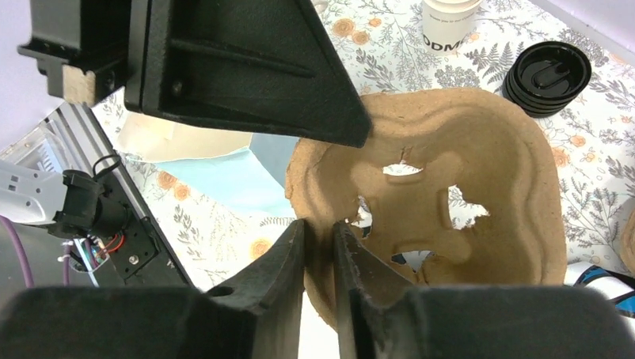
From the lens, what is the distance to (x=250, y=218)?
53.6 centimetres

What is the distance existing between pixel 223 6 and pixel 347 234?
0.276 ft

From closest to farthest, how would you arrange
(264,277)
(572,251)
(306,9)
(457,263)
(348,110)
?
(264,277) → (306,9) → (348,110) → (457,263) → (572,251)

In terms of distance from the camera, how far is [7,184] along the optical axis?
381 millimetres

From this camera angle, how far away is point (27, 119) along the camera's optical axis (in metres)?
0.677

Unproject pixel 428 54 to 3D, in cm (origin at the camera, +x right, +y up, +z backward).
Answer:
(18.3, 20.5, -56.1)

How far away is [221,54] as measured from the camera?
10.8cm

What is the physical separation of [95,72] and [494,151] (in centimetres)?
14.3

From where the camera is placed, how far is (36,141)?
2.228ft

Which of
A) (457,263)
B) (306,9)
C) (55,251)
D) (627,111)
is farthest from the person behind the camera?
(55,251)

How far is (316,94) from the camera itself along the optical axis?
127 millimetres

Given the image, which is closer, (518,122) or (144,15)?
(144,15)

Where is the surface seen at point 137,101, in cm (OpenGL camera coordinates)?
(-5.5, 2.4, -10.4)

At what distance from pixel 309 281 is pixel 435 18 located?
1.513ft

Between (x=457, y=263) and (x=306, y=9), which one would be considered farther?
(x=457, y=263)

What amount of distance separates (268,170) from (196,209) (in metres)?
0.293

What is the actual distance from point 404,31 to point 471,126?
0.508m

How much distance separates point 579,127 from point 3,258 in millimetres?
967

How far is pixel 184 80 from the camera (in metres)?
0.115

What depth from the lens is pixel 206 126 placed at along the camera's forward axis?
0.376ft

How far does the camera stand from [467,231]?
16.5 centimetres

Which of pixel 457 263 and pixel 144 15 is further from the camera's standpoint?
pixel 457 263

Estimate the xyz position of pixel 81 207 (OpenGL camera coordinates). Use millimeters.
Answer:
(-321, -38, -464)
